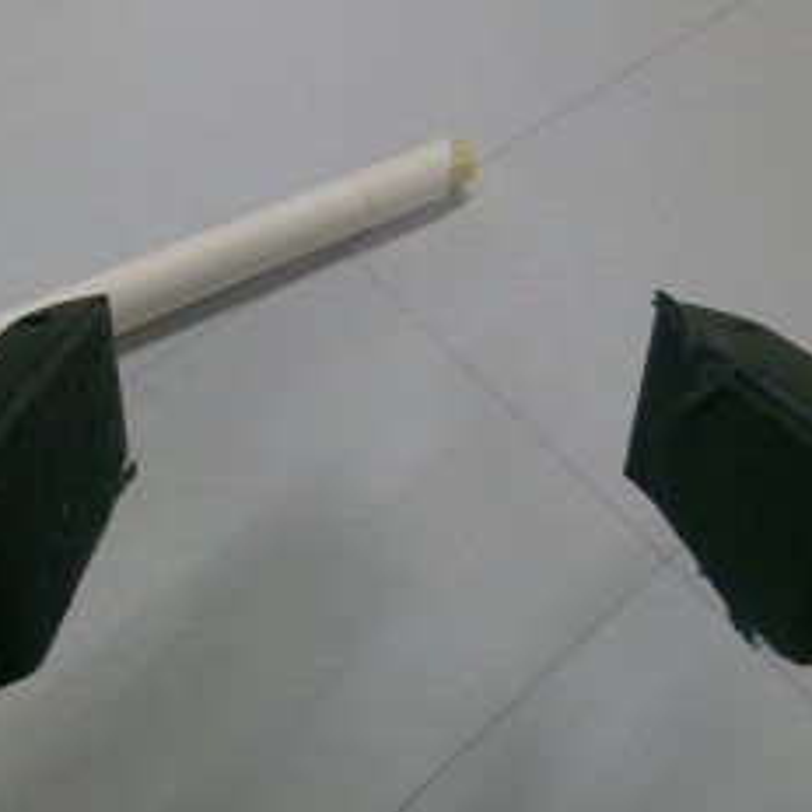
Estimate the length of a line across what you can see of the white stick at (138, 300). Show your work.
True size ≈ 1.3 cm
Edges: (123, 263), (147, 322)
Size in pixels = √((147 − 123)² + (322 − 263)²) = 64 px
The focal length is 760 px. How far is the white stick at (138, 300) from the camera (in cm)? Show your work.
Depth = focal length × true size / size in pixels = 760 × 1.3 / 64 = 15.4 cm
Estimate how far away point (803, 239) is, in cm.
17.3
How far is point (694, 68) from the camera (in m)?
0.201
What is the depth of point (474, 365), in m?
0.156
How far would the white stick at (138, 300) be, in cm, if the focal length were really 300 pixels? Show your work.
Depth = focal length × true size / size in pixels = 300 × 1.3 / 64 = 6.1 cm
